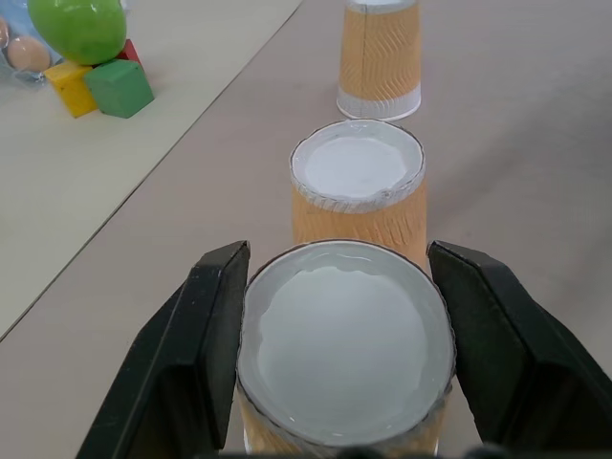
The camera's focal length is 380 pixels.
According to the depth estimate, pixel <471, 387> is 0.079 metres from the camera.
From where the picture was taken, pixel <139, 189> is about 0.292 metres away.
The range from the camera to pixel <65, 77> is 0.367 metres.
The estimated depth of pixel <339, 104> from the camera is 0.324 metres.
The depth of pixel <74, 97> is 0.377 metres.
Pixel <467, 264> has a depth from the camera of 0.084 metres.
